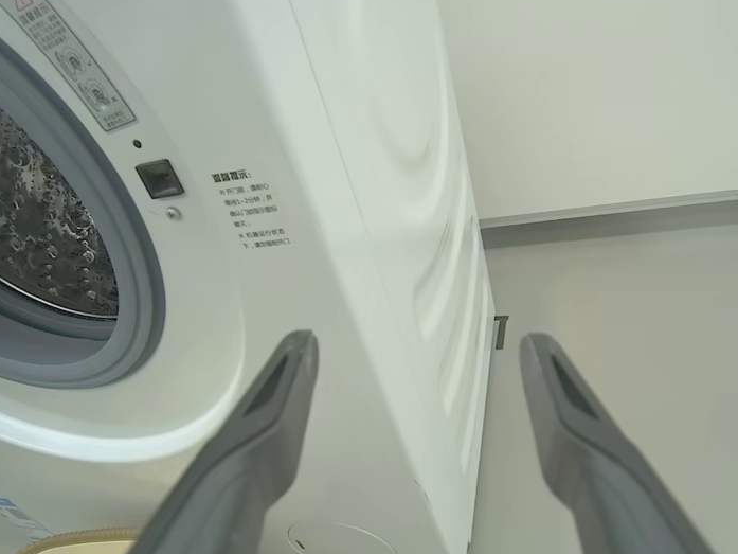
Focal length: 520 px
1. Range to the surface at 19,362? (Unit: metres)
0.443 m.
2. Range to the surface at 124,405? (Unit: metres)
0.443 m.
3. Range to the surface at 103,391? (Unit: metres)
0.441 m.
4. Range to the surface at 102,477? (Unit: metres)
0.488 m.
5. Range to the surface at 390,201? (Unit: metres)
0.375 m.
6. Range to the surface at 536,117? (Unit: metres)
0.798 m.
